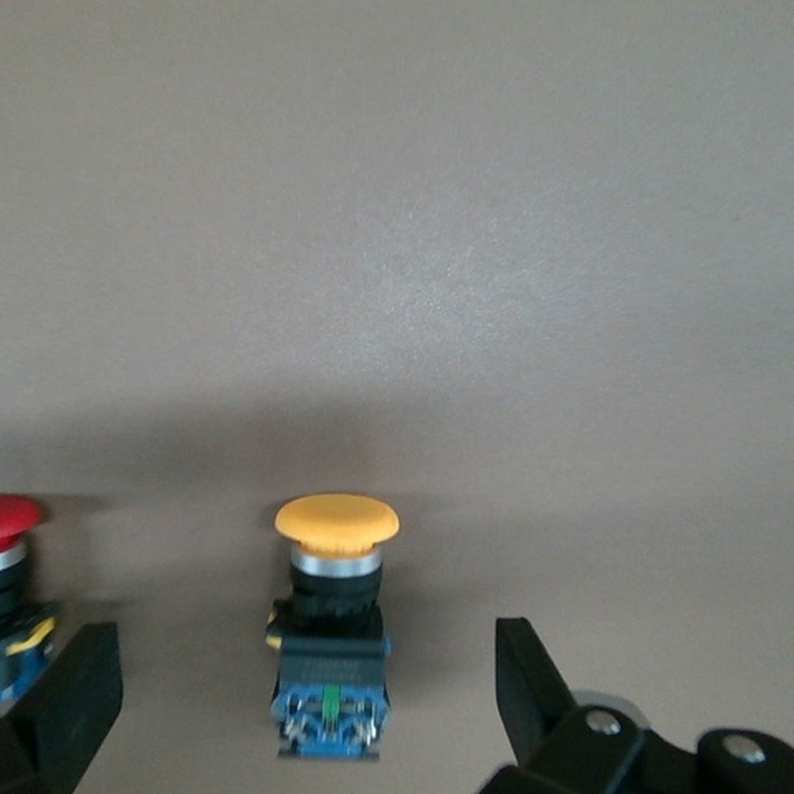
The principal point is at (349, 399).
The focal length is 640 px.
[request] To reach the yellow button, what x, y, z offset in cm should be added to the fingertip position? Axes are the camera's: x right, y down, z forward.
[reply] (0.6, -2.1, 3.7)
